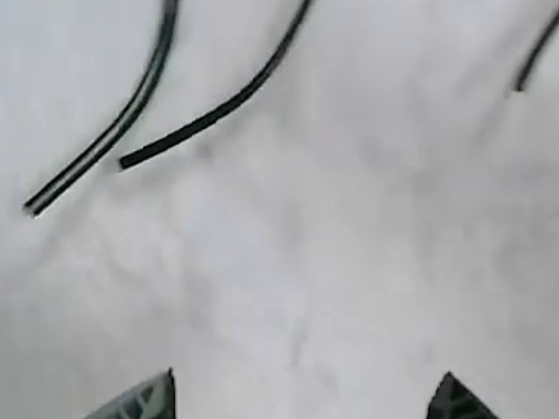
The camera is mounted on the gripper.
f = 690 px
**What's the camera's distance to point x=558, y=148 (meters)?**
The camera is 0.211 m from point x=558, y=148.

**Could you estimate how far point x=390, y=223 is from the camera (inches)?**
It's 8.4 in away.

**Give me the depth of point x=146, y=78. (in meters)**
Roughly 0.228 m from the viewpoint.

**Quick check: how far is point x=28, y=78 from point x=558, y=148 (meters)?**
Somewhere around 0.171 m.

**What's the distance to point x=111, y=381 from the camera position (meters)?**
0.214 m from the camera.

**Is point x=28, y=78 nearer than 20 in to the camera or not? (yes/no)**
yes

